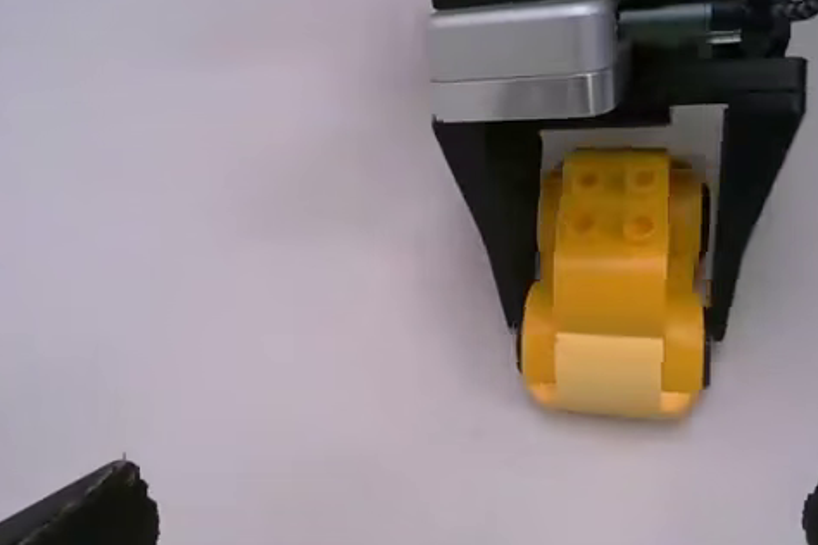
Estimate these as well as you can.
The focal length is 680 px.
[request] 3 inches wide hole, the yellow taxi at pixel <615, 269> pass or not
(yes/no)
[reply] Yes.
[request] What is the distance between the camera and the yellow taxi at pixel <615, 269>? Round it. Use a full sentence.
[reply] Seen from the camera, the yellow taxi at pixel <615, 269> lies at a depth of 19 centimetres.
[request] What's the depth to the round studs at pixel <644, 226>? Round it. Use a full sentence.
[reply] The camera is separated from the round studs at pixel <644, 226> by 19 centimetres.
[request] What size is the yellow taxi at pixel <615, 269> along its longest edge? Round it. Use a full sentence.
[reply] The real-world length of the yellow taxi at pixel <615, 269> comes to approximately 8 centimetres.
